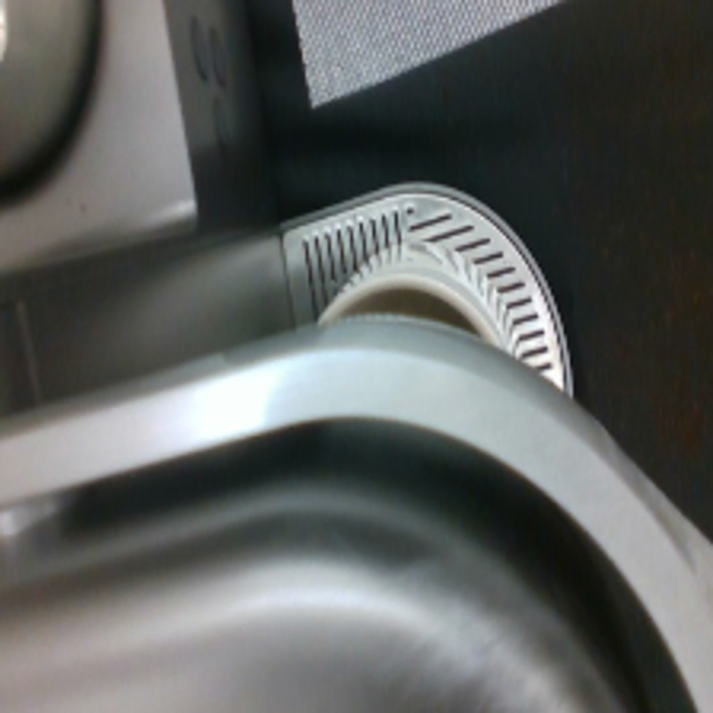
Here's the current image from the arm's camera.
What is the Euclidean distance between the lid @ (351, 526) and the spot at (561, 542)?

Approx. 33 mm.

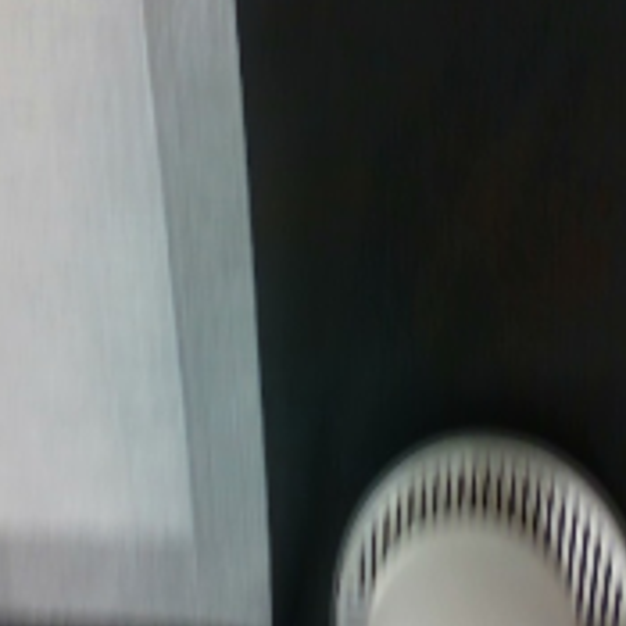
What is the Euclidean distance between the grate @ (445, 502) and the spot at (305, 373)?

Approx. 80 mm.

